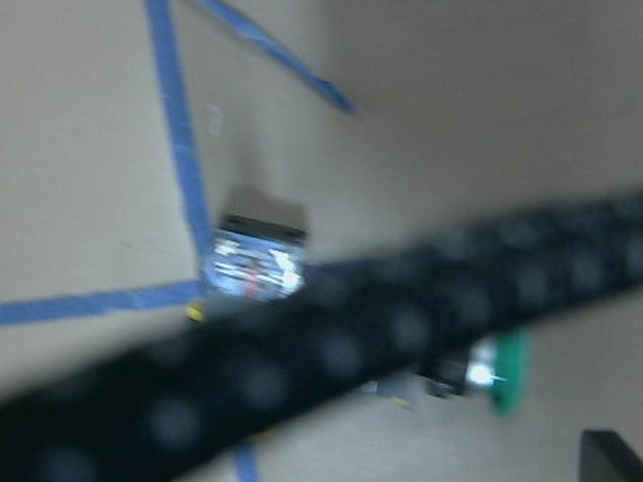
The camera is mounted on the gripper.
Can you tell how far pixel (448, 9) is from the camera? ~23.8 centimetres
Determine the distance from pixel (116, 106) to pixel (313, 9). ~8.3 centimetres
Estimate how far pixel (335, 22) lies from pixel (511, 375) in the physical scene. ~14.5 centimetres
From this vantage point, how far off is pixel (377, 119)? ~24.7 centimetres
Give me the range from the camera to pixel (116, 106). ~25.3 centimetres
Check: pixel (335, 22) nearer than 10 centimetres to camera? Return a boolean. false
